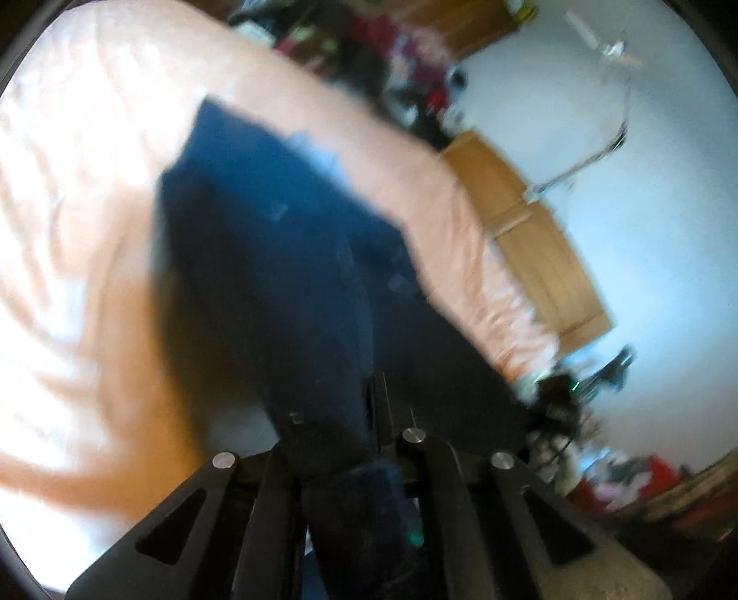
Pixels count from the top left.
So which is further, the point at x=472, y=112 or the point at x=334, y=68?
The point at x=472, y=112.
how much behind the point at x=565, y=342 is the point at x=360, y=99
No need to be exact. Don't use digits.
One foot.
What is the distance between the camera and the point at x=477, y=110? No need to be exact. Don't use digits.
Five feet.
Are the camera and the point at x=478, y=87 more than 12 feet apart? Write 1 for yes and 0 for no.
0
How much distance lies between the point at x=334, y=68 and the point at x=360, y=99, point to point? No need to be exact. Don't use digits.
One foot.
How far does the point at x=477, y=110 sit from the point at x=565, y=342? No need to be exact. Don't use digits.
Five feet.
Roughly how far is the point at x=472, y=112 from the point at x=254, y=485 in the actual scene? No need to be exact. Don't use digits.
Seven feet.
